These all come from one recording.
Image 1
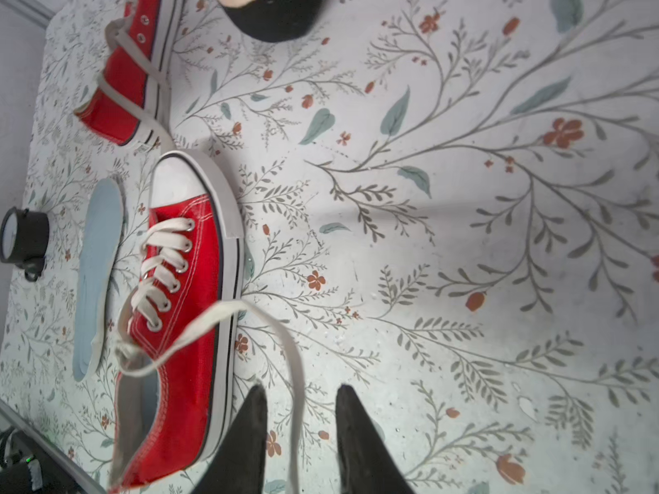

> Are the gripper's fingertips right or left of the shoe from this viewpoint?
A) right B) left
A
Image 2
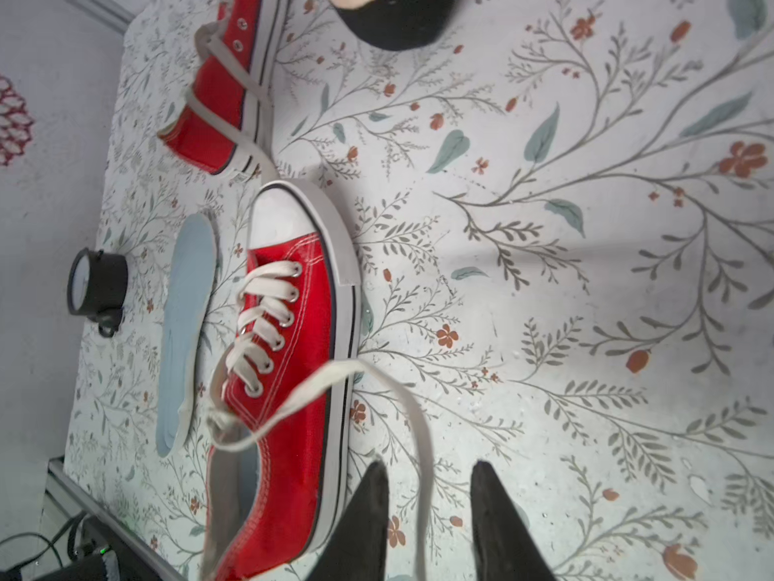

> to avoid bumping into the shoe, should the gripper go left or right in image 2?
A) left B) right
B
